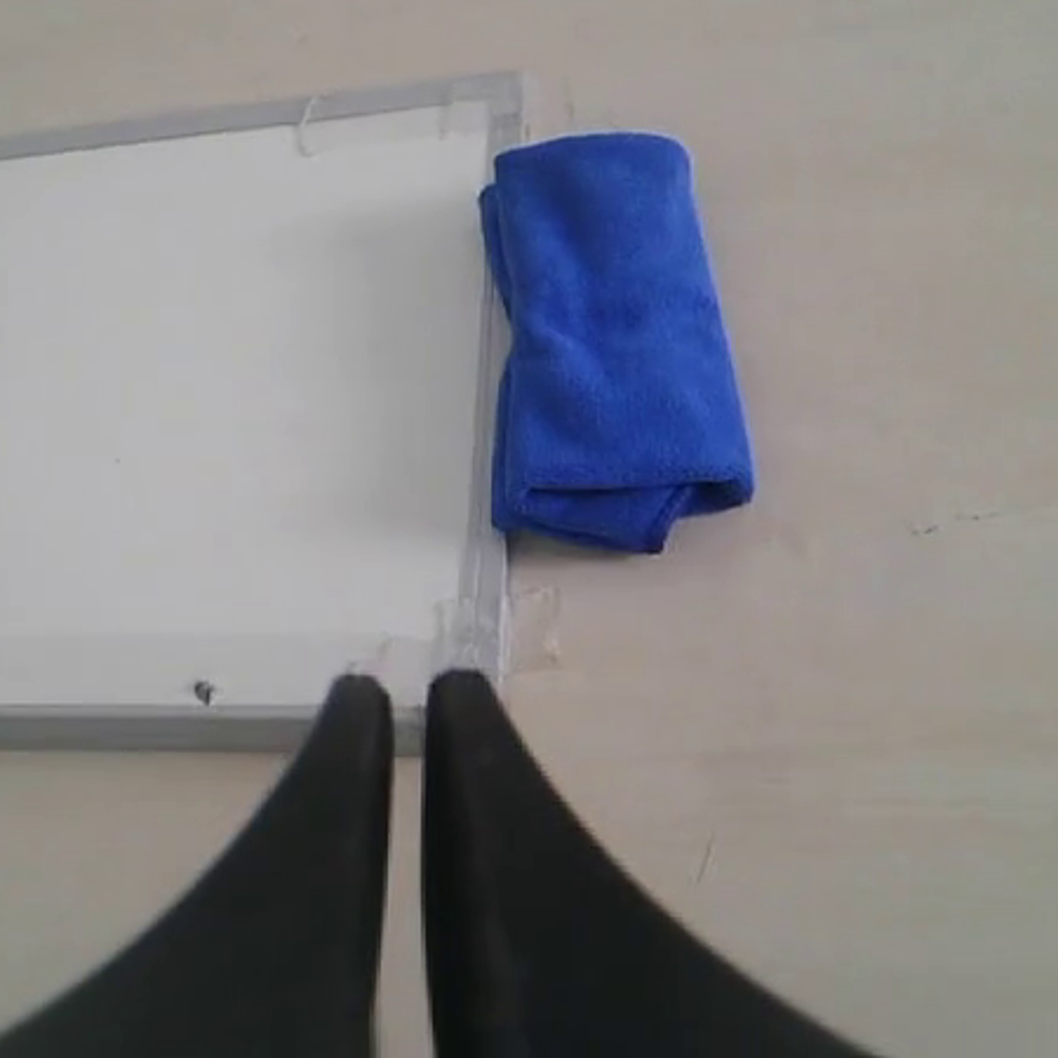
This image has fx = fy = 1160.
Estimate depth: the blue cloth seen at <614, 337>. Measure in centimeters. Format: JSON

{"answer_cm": 41.5}

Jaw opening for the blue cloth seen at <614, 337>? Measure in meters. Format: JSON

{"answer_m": 0.079}

